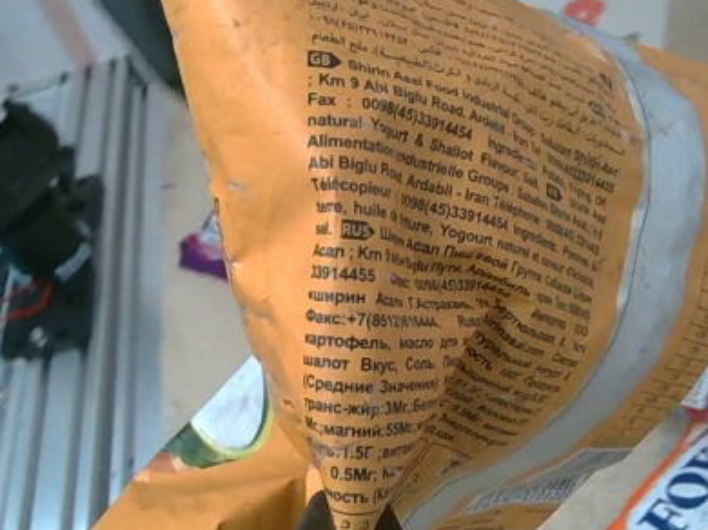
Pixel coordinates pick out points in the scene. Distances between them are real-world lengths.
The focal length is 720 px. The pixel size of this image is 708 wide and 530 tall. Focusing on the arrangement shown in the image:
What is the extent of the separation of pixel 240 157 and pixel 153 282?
1.672 ft

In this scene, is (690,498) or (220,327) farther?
(220,327)

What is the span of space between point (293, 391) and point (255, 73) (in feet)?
0.11

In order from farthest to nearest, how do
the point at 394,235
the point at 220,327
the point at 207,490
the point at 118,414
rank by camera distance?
1. the point at 220,327
2. the point at 118,414
3. the point at 207,490
4. the point at 394,235

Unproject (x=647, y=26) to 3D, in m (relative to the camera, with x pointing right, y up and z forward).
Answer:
(0.170, 0.138, 0.420)

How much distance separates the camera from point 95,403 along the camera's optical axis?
0.50 meters

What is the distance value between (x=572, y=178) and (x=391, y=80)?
2.9cm

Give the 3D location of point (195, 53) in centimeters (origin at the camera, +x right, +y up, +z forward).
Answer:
(-1.7, 2.3, 7.9)

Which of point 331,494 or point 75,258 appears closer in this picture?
point 331,494

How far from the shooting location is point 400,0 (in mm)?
81

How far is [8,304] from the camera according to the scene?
566mm

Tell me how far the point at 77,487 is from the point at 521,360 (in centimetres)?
43.6

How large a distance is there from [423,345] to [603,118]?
0.04 metres

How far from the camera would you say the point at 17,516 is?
44.8 centimetres

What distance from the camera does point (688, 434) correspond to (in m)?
0.38

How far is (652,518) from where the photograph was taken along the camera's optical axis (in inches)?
13.89

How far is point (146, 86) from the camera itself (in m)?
0.78

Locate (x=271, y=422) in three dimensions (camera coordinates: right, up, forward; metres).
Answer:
(-0.013, -0.025, 0.112)

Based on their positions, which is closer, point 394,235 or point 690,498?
point 394,235

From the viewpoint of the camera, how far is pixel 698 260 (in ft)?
0.34

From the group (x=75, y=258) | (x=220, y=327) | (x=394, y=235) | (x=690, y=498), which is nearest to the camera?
(x=394, y=235)

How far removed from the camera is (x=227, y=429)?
0.12 m

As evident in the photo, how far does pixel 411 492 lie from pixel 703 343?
0.05 meters
